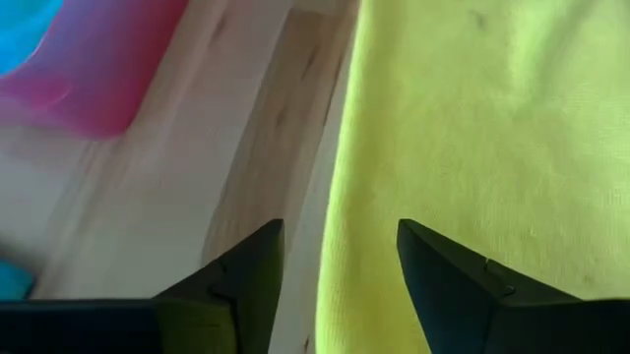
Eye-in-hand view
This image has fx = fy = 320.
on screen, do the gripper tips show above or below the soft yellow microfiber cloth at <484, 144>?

Below

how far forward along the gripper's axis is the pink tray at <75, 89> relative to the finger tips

5.5 cm

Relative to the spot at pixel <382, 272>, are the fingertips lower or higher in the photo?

Higher

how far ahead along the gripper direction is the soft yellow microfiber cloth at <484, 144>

6.7 cm

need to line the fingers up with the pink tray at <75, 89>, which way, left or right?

Left

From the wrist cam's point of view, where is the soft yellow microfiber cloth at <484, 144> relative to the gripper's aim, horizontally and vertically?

Right by 7.7 cm, up by 1.6 cm

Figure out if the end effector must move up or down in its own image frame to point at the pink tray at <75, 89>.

Up

